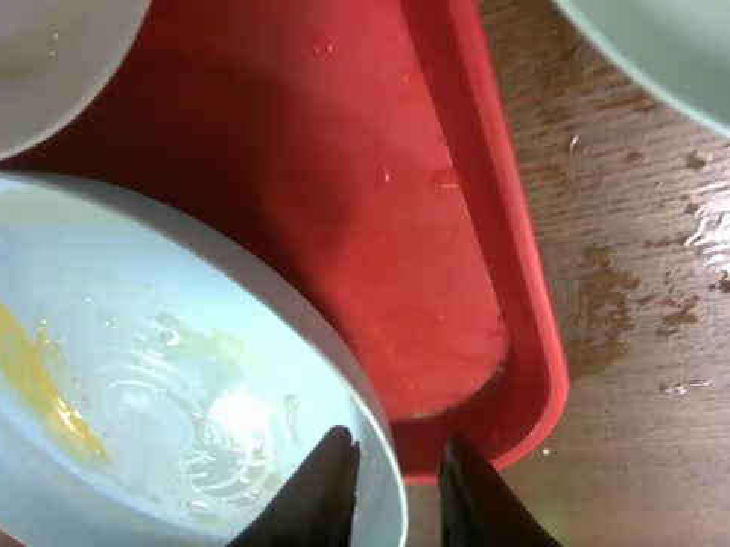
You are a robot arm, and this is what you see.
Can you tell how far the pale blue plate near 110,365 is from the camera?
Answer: 16.2 cm
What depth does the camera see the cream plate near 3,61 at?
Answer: 11.8 cm
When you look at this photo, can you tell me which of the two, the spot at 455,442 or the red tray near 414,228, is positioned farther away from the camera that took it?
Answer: the red tray near 414,228
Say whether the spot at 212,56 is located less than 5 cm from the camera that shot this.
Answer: no
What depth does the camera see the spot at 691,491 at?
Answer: 16.1 cm
